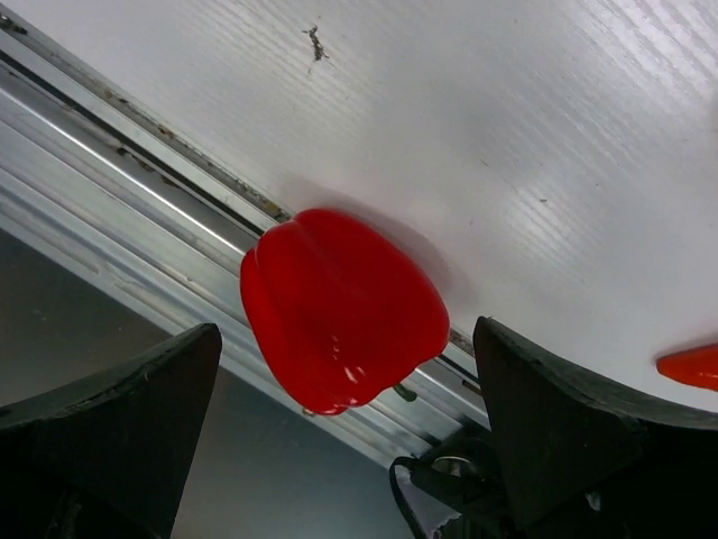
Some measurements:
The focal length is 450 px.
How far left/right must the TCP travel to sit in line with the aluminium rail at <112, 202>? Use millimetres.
Left: 129 mm.
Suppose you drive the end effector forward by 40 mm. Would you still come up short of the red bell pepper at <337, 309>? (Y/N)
N.
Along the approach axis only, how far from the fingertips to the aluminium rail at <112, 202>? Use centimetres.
Around 10.2 cm.
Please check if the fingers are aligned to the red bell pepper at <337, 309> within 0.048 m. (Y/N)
Y.
